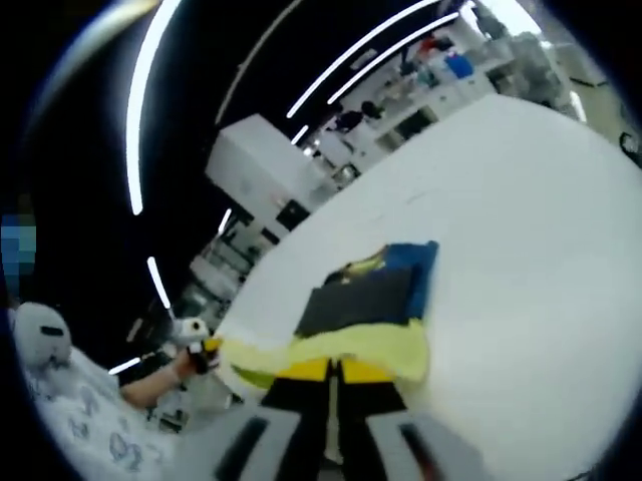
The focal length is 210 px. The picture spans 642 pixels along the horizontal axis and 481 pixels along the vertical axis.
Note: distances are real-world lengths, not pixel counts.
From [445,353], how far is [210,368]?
1.581 feet

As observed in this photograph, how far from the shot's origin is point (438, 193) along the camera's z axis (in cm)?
44.0

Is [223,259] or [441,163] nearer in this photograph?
[441,163]

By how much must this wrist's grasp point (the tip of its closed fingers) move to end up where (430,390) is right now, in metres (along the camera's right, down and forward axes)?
(0.104, 0.096, 0.061)

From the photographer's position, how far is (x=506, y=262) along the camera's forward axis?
0.210 m

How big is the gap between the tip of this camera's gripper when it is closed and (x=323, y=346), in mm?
216

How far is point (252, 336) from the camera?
2.531 feet

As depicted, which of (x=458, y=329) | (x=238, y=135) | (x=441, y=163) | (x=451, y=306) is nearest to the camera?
(x=458, y=329)

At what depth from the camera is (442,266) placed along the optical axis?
0.304 m

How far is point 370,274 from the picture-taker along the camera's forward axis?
1.393 feet

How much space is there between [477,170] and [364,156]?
215.9cm

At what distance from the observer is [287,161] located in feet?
9.861

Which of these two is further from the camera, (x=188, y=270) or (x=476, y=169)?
(x=188, y=270)

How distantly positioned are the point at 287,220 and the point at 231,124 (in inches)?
74.84

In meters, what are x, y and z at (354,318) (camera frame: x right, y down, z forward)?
(0.043, 0.104, 0.362)

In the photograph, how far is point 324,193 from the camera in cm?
320.7

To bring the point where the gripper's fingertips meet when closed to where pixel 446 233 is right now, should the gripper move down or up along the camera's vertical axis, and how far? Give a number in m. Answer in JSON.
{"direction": "up", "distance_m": 0.102}

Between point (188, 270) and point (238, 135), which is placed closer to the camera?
point (238, 135)

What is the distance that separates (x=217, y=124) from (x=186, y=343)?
326.6 centimetres

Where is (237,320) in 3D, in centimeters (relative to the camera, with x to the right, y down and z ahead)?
(-57.5, 37.5, 117.0)

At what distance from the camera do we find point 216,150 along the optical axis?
104.68 inches

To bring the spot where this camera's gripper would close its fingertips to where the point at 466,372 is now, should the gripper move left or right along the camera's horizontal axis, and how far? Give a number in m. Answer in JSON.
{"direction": "right", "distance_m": 0.138}

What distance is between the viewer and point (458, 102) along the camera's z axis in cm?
139.5

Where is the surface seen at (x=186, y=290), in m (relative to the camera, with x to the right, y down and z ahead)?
(-4.156, 0.884, 4.982)

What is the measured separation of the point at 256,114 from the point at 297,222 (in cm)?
223.0

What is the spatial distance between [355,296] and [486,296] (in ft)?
0.803

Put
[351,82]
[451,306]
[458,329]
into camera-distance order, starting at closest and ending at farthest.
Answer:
[458,329] < [451,306] < [351,82]
